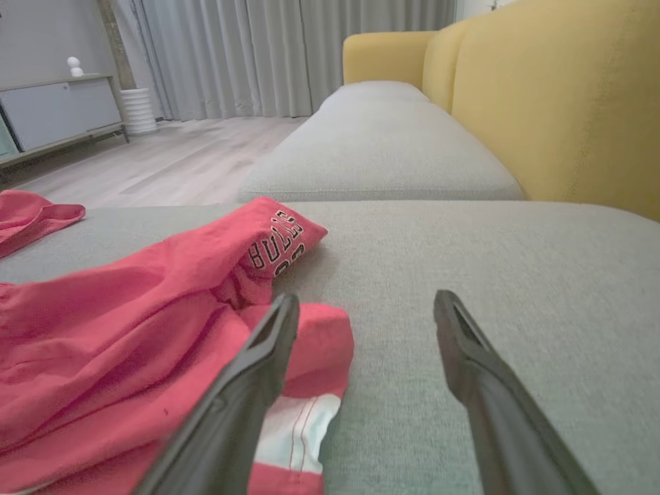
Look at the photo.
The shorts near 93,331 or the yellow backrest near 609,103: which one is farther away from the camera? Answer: My answer is the yellow backrest.
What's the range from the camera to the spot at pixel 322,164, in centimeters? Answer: I'd estimate 68.3 centimeters.
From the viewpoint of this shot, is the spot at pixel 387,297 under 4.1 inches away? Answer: no
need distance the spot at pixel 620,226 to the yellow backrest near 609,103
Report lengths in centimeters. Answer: It's about 23.3 centimeters.
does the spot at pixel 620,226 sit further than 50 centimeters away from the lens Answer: no
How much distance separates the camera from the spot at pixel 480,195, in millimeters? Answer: Approximately 584 millimeters.
